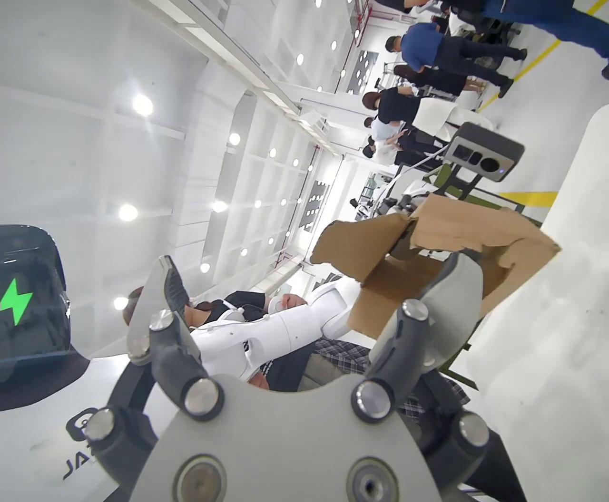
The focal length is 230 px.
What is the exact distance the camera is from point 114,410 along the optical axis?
0.197ft

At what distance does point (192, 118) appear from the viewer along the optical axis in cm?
352.5

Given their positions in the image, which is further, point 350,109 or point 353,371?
point 350,109

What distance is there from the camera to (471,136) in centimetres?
22.3

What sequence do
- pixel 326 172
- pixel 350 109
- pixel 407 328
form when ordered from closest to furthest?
pixel 407 328 < pixel 350 109 < pixel 326 172

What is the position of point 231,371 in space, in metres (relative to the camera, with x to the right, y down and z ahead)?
(-0.124, 0.246, 0.428)

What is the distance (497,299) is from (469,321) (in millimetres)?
99

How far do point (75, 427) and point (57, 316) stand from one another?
0.22 meters

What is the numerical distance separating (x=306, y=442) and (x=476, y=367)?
603 mm

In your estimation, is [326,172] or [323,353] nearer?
[323,353]

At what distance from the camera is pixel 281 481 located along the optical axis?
1.77 inches

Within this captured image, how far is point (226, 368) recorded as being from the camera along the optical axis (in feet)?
1.38

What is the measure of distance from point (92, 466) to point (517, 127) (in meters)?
2.66

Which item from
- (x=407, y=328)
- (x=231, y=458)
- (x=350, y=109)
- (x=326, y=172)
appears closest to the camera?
(x=231, y=458)

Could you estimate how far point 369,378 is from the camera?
0.203 ft

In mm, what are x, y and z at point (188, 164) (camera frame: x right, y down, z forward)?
(-1814, -1304, 3756)

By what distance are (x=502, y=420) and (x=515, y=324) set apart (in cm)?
16.9

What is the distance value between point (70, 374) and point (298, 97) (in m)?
5.41

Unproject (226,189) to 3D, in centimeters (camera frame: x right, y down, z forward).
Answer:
(-144.7, -107.3, 461.8)

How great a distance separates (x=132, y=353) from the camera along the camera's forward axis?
72mm

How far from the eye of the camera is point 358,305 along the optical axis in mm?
189

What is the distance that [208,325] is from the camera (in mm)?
465
